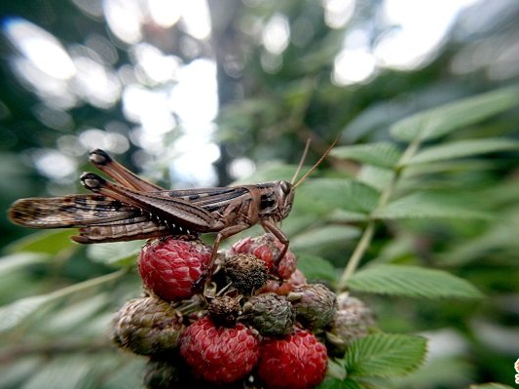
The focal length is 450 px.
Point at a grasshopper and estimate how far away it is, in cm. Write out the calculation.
Location: (161, 207)
Opposite edges: (9, 210), (292, 201)
Size in the image = √((292 - 9)² + (210 - 201)²) = 283 px
Real size ≈ 6.4 cm
Distance from the camera = focal length · real size / size in the image = 450 · 6.4 / 283 = 10.2 cm
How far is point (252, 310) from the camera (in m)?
0.08
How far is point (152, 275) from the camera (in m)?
0.09
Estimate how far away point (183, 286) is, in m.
0.09
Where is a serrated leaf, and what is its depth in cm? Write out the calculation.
Location: (411, 283)
Opposite edges: (351, 277), (478, 290)
Size in the image = √((478 - 351)² + (290 - 277)²) = 128 px
Real size ≈ 2.7 cm
Distance from the camera = focal length · real size / size in the image = 450 · 2.7 / 128 = 9.5 cm
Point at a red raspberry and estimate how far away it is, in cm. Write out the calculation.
Location: (219, 351)
Opposite edges: (181, 343), (258, 358)
Size in the image = √((258 - 181)² + (358 - 343)²) = 78 px
Real size ≈ 1.4 cm
Distance from the camera = focal length · real size / size in the image = 450 · 1.4 / 78 = 8.1 cm
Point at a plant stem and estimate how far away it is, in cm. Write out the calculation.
Location: (373, 220)
Opposite edges: (338, 291), (416, 138)
Size in the image = √((416 - 338)² + (291 - 138)²) = 172 px
Real size ≈ 4.4 cm
Distance from the camera = focal length · real size / size in the image = 450 · 4.4 / 172 = 11.5 cm
